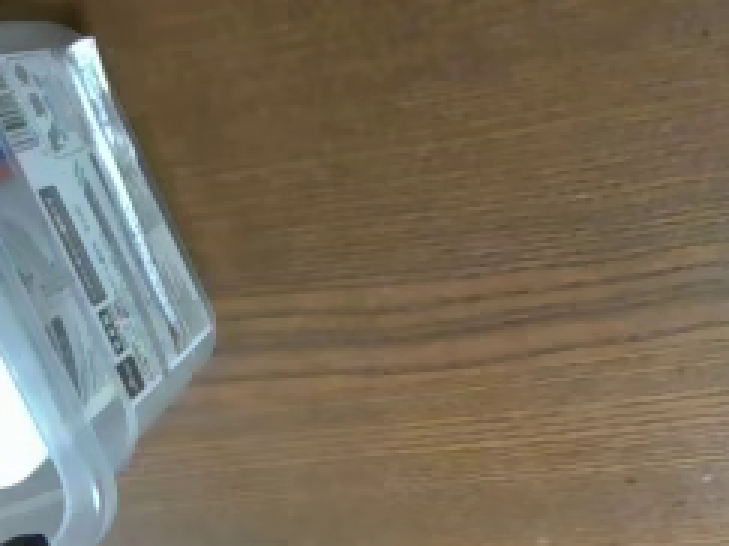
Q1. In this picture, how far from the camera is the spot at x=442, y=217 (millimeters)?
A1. 284 millimeters.

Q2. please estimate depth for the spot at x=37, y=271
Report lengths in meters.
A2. 0.229 meters.

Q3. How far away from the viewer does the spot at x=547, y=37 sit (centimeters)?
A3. 26.0 centimeters.

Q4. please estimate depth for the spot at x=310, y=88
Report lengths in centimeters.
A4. 28.2 centimeters.

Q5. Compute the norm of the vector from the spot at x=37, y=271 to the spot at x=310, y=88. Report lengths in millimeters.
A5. 95 millimeters.

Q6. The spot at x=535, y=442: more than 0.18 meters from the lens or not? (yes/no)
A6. Yes.

